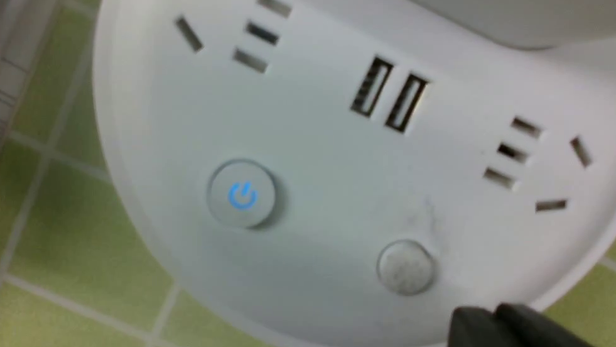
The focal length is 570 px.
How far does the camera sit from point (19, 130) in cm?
16.5

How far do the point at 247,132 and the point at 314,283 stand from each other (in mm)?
42

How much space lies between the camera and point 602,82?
0.469 ft

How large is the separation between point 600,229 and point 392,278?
0.054 meters

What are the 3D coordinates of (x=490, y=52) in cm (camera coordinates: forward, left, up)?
(14.1, -4.4, 2.9)

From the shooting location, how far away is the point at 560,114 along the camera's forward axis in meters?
0.143

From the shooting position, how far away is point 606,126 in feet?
0.472

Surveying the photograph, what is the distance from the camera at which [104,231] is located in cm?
17.1

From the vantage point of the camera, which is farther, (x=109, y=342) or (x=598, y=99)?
(x=109, y=342)

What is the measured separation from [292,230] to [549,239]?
0.214 feet

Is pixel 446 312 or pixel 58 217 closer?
pixel 446 312

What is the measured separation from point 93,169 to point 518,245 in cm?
12.1

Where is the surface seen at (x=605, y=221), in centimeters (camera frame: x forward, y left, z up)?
(14.8, -7.5, -1.2)

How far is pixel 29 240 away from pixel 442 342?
12.4 centimetres

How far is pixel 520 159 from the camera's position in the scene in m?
0.145

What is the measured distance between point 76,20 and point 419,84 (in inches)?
3.87

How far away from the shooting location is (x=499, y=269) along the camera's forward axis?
147 mm

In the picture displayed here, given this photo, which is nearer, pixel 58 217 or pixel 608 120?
pixel 608 120

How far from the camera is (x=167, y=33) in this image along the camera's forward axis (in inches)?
5.33

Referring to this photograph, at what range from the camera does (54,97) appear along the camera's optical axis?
165 mm

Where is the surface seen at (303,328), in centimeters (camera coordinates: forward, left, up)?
(14.7, 0.1, -4.0)
